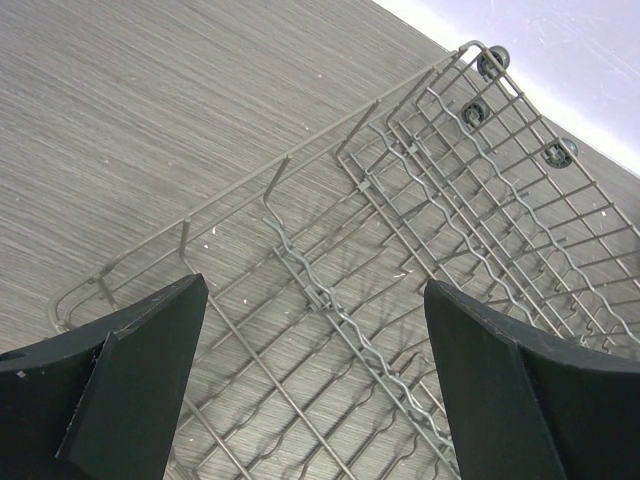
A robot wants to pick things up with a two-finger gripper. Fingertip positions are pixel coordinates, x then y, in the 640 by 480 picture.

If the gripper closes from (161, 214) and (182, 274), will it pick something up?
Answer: Yes

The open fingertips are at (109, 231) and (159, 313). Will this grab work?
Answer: No

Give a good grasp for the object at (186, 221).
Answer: [[160, 200], [197, 283]]

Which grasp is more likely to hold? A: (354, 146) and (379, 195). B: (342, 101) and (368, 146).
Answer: B

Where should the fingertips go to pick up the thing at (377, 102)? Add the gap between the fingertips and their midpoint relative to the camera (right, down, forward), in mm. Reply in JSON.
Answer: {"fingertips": [[367, 98], [385, 121]], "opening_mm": 26, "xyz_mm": [51, -119, 354]}

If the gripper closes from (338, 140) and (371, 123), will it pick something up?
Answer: No

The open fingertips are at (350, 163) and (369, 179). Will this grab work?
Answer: No

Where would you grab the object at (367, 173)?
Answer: [[361, 183], [393, 163]]

